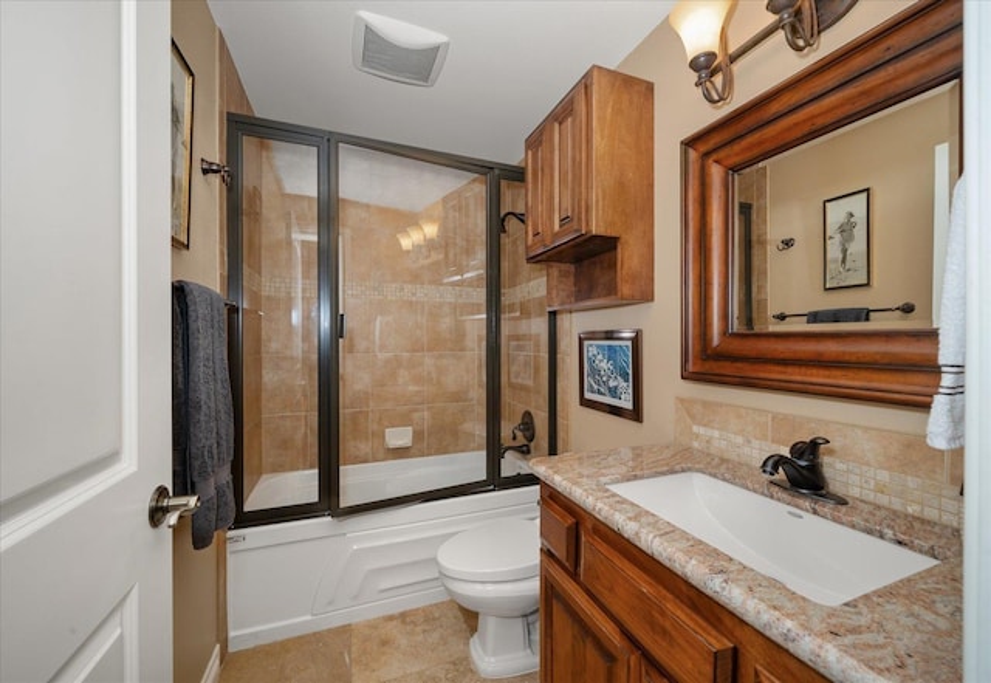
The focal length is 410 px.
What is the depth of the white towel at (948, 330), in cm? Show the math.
Edges: (957, 179), (952, 450)
Real size ≈ 27.8 cm
Size in the image = √((957 − 952)² + (450 − 179)²) = 271 px
Depth = focal length × real size ÷ size in the image = 410 × 27.8 ÷ 271 = 42.1 cm
